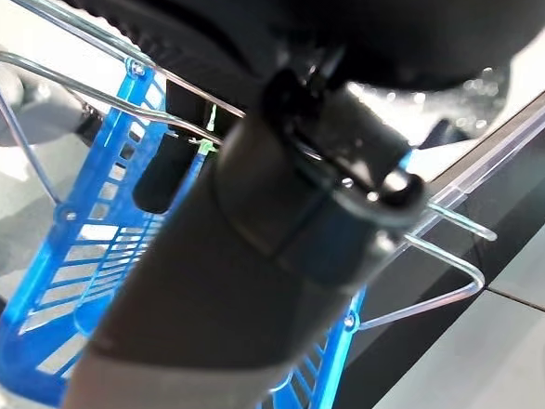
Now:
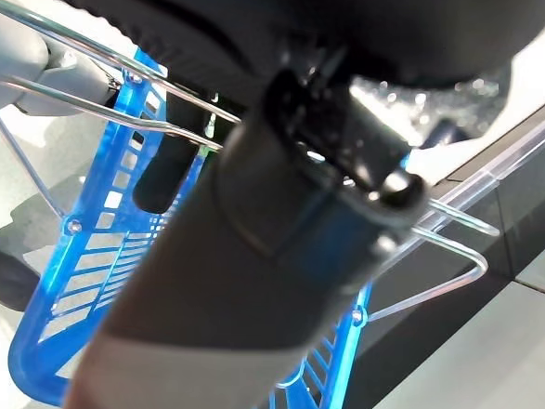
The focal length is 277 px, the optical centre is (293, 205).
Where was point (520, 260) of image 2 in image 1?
[491, 269]
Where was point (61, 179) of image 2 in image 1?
[32, 202]
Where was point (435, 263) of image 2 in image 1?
[412, 275]
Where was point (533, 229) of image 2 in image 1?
[502, 238]
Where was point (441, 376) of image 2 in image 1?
[423, 387]
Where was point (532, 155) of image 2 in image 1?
[497, 170]
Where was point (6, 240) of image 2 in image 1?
out of view
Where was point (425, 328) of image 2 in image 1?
[406, 340]
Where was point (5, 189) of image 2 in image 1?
out of view
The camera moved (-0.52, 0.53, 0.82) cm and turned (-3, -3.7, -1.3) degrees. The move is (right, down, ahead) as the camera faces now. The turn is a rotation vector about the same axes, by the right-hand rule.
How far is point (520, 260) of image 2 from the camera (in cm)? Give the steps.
Match in image 1: (491, 269)
Lens distortion: small
Corrected for the turn = (491, 269) rotated by (3, 3.7, 1.3) degrees = (515, 262)
Disparity in x = 515 − 520 = -5 px, too small to triangulate
Depth by eye ≈ 71.8 cm
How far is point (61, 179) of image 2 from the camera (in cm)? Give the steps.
Match in image 1: (32, 202)
Lens distortion: small
Corrected for the turn = (32, 202) rotated by (3, 3.7, 1.3) degrees = (64, 183)
Disparity in y = 183 − 179 = 4 px, too small to triangulate
Depth by eye ≈ 44.3 cm
